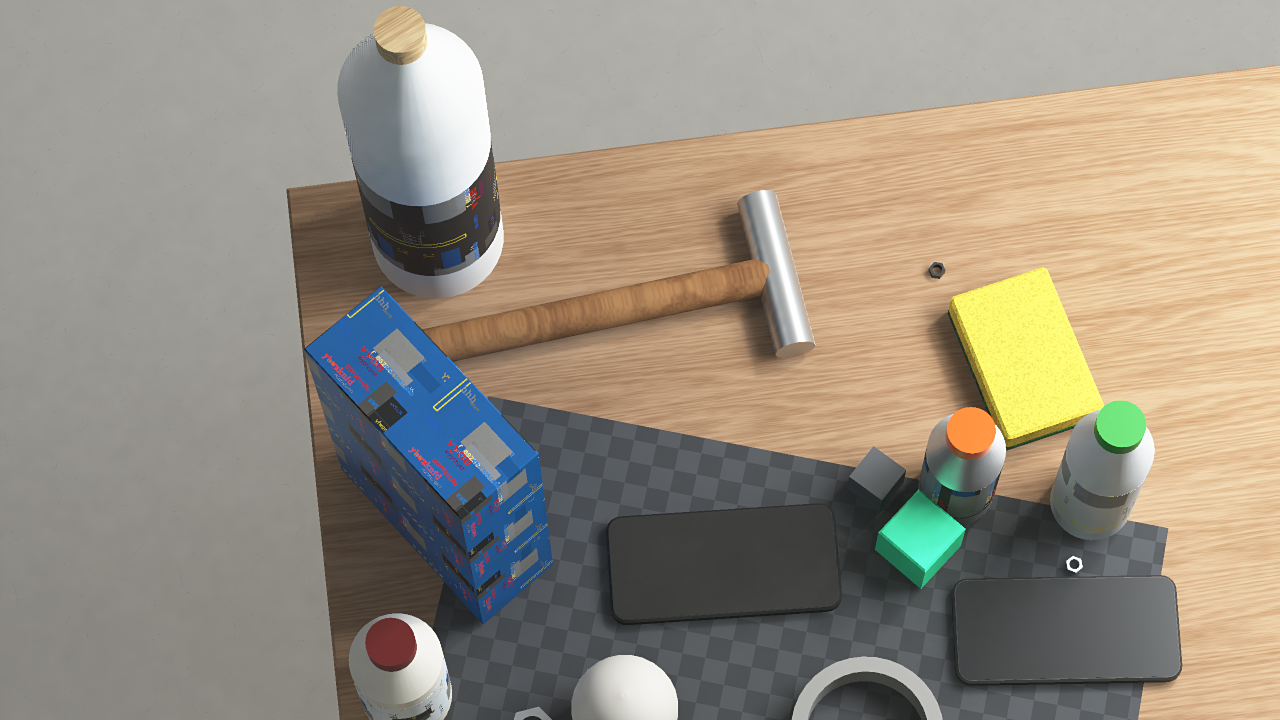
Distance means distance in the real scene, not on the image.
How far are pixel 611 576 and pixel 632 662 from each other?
0.09 metres

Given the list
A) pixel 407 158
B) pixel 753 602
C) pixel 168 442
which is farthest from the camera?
pixel 168 442

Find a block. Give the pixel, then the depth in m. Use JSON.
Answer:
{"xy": [919, 539], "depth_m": 2.003}

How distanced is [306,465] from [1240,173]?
1195mm

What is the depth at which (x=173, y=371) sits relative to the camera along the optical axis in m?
3.09

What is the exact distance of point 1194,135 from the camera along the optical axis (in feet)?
7.03

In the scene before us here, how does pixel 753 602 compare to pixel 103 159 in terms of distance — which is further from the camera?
pixel 103 159

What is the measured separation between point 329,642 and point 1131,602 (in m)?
1.15

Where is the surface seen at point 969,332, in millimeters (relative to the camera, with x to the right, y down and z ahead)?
(215, -18, 2067)

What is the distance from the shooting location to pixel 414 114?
1.87 meters

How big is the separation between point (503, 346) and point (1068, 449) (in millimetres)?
379

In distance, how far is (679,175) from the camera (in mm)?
2136

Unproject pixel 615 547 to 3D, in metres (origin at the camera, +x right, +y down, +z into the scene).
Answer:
(-0.016, 0.120, 2.036)

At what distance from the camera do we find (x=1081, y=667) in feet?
6.58

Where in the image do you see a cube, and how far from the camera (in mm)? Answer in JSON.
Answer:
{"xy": [876, 479], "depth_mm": 2031}

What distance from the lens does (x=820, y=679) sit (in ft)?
6.52

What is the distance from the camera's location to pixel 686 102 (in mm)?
3184

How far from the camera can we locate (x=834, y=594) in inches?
79.66

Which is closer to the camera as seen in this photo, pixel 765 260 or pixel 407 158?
pixel 407 158
